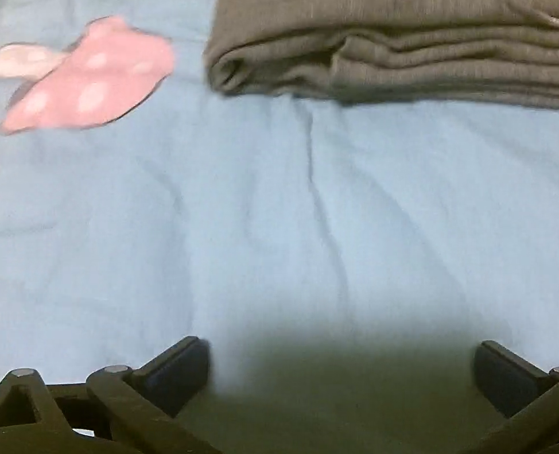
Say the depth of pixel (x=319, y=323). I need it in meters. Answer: 0.152 metres
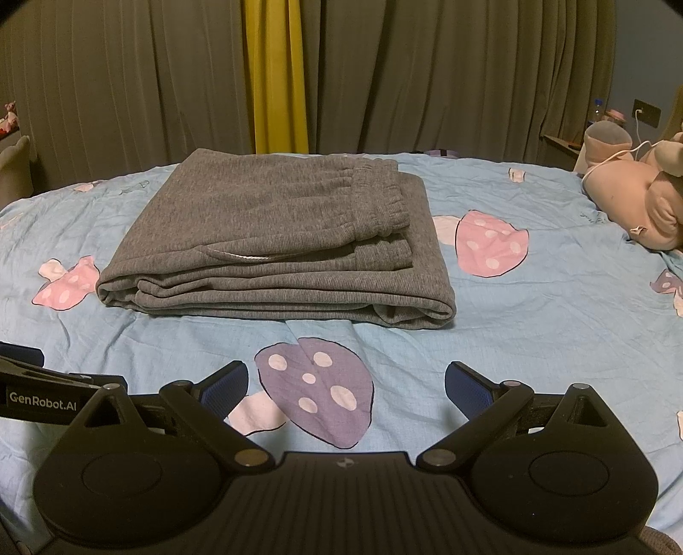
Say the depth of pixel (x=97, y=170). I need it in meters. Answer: 1.117 metres
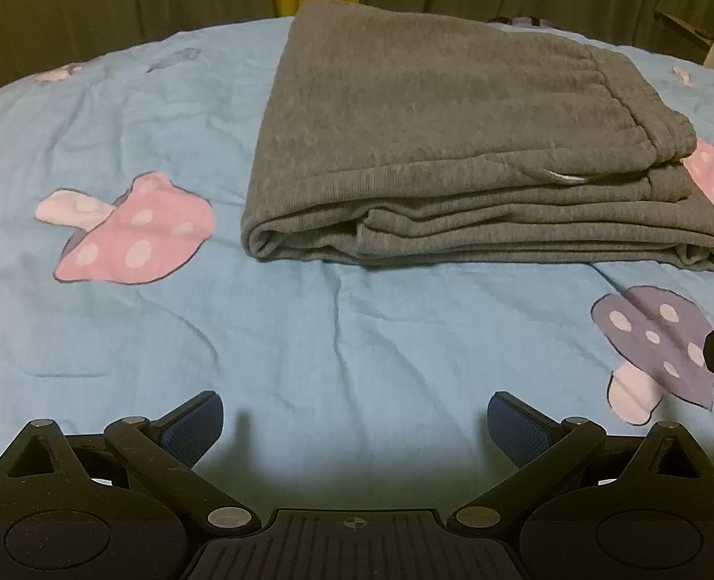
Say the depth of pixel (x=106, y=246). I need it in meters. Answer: 0.226 metres
